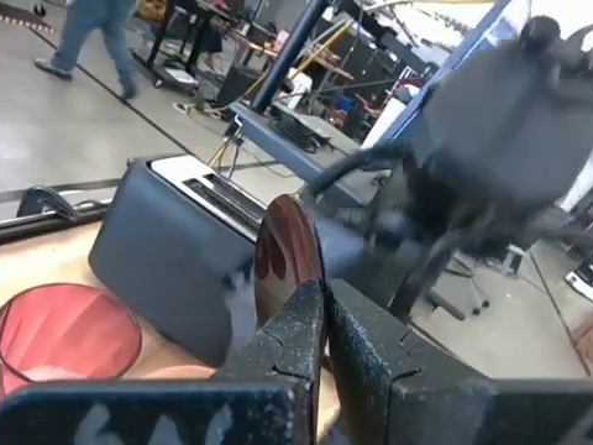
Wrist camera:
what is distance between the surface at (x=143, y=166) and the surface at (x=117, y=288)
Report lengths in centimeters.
16.1 cm

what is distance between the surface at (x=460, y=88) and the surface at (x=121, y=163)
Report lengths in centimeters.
277.6 cm

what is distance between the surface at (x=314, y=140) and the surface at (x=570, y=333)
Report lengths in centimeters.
425.4 cm

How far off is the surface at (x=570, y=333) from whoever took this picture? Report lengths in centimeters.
409.2 cm

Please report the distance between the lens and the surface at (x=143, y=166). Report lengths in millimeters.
466 mm

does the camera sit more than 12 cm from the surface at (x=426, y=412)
Nope

